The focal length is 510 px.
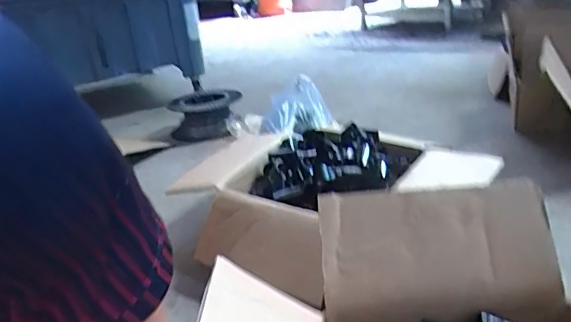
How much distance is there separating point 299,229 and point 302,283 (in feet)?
0.268

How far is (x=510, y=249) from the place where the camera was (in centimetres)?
60.9

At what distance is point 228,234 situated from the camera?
2.841 ft

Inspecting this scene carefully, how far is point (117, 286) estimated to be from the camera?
0.260 metres

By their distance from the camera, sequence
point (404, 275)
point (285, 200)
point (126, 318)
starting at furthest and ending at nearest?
point (285, 200) > point (404, 275) > point (126, 318)

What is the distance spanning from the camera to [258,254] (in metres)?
0.834

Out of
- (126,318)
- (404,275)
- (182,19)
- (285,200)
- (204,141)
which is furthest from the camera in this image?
(182,19)

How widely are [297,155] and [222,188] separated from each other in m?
0.165

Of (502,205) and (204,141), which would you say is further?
(204,141)

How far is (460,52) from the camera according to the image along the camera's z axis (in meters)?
2.116

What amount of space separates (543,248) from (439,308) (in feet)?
0.477

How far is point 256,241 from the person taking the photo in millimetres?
840

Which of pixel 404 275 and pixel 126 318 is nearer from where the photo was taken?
pixel 126 318

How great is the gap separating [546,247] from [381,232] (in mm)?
194

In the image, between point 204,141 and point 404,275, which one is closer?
point 404,275

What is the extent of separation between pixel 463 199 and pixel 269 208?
33.8 cm

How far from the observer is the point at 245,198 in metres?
0.886

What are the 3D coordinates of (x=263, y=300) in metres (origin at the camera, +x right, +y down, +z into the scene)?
(-0.023, 0.148, 0.542)

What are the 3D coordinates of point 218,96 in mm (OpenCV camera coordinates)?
(-238, -228, 1817)

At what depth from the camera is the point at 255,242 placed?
33.15 inches

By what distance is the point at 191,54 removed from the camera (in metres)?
2.149

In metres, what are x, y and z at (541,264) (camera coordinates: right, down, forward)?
(0.299, 0.121, 0.594)

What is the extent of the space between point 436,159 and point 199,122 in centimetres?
91.6
